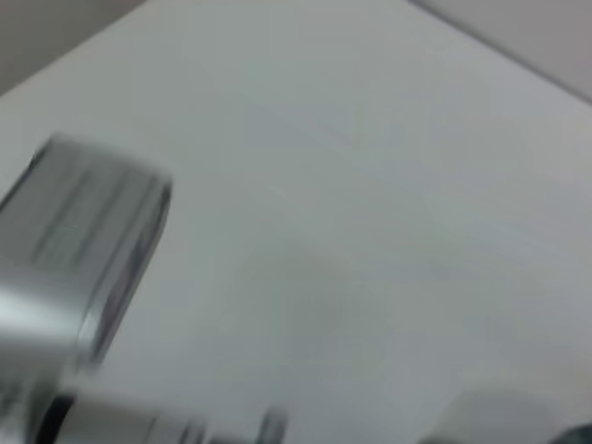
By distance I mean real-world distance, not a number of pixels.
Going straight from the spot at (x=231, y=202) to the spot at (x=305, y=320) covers 11.6 cm.
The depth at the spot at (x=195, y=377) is 55.7 cm.
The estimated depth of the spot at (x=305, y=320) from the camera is 55.9 cm.
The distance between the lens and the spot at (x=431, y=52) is 67.7 cm.
